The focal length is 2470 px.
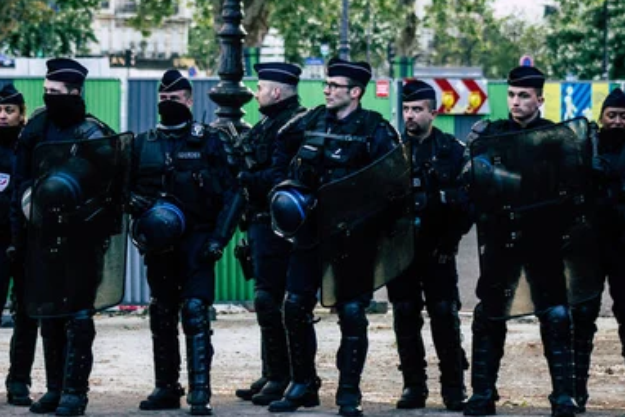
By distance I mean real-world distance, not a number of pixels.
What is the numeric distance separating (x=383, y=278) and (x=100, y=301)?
1.33 m

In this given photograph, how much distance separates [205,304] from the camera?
1157cm

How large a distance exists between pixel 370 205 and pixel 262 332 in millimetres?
1184

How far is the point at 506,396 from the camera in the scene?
13.2 meters

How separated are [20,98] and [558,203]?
8.91 ft

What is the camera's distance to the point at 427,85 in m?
11.6

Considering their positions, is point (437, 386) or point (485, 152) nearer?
point (485, 152)

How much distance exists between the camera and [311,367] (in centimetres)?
1181

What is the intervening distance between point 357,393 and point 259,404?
3.22 feet

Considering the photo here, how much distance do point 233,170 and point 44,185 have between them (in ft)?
3.16

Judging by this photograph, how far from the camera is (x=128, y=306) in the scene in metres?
18.7

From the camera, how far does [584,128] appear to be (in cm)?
1111

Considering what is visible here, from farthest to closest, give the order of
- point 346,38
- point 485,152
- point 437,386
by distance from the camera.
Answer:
point 346,38 → point 437,386 → point 485,152

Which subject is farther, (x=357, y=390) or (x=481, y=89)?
(x=481, y=89)

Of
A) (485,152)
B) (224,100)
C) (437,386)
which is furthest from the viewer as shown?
(224,100)

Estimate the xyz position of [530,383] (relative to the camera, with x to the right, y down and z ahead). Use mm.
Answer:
(1242, 995, 14008)

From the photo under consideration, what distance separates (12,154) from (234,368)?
10.6 ft

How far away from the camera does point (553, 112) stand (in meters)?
40.1

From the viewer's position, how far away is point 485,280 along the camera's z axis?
1138cm

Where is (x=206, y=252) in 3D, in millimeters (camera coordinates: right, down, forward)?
(-491, 205, 11488)

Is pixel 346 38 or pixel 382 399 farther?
pixel 346 38

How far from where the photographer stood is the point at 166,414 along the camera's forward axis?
11327 millimetres

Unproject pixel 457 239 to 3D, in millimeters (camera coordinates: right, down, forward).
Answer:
(683, 147, 11631)
